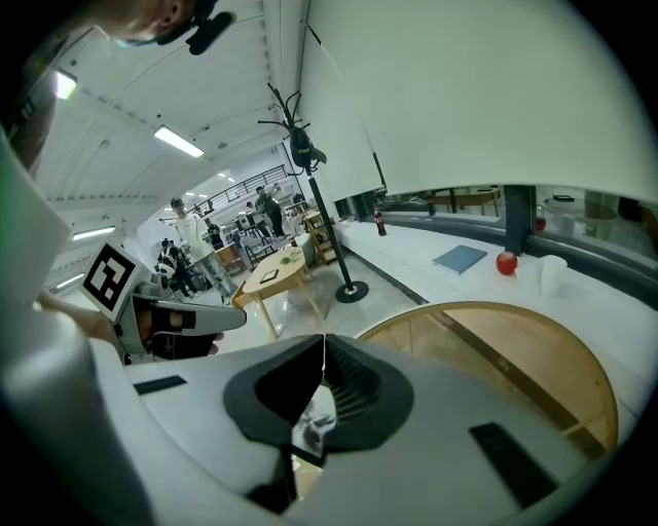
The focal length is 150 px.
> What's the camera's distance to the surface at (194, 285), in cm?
Depth: 335.7 centimeters.
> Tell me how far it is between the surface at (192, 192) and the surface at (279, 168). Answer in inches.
Roughly 101.7 inches in a straight line.
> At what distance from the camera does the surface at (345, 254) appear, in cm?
Its depth is about 228.4 centimeters.
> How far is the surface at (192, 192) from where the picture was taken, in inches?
I'd estimate 133.3 inches.
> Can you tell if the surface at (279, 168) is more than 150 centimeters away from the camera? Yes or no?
yes
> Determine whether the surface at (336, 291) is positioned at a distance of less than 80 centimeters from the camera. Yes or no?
no
